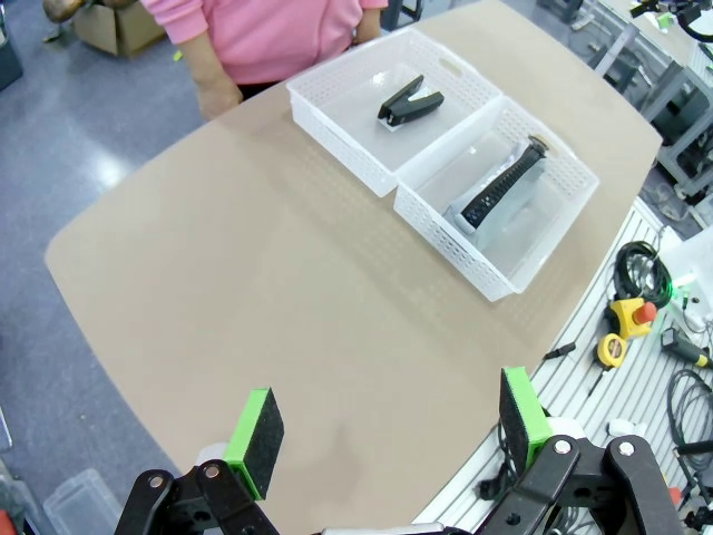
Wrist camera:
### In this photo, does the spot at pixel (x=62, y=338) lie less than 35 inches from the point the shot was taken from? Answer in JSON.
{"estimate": false}

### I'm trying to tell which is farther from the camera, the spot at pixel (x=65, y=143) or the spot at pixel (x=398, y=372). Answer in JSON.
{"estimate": "spot at pixel (x=65, y=143)"}

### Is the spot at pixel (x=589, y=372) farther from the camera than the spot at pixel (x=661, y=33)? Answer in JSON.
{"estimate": false}

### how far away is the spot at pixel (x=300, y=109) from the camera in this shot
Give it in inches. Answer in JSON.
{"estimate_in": 22}

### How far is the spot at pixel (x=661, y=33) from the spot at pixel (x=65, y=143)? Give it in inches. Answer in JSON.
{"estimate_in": 116}

